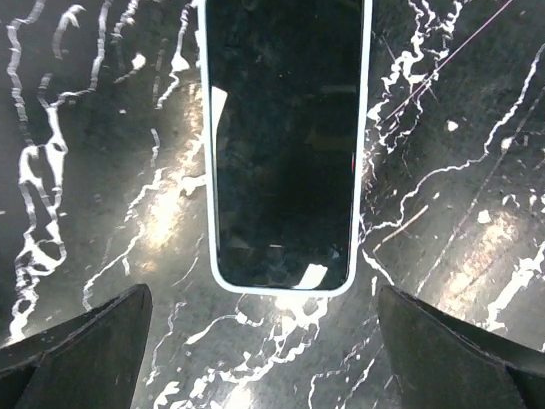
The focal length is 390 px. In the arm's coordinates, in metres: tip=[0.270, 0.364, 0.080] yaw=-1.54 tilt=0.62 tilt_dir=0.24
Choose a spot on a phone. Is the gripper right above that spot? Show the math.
Phone: pixel (285, 61)
Spot straight below the gripper: (280, 253)
Offset right in the image ≈ 0.003 m
Offset up in the image ≈ 0.090 m
Image right, in the arm's axes = (cos(yaw), sin(yaw)) = (cos(-1.54), sin(-1.54)) = (0.031, -1.000)
Image up, in the arm's axes = (-sin(yaw), cos(yaw)) = (1.000, 0.031)
Move = offset right * image right + offset up * image up = 0.003 * (0.031, -1.000) + 0.090 * (1.000, 0.031) = (0.090, 0.000) m
New position = tip + move = (0.270, 0.364) + (0.090, 0.000) = (0.360, 0.364) m
Length of the move = sqrt(0.090^2 + 0.000^2) = 0.090 m
Lined up (within 0.02 m)? 0.090 >= 0.02, so no
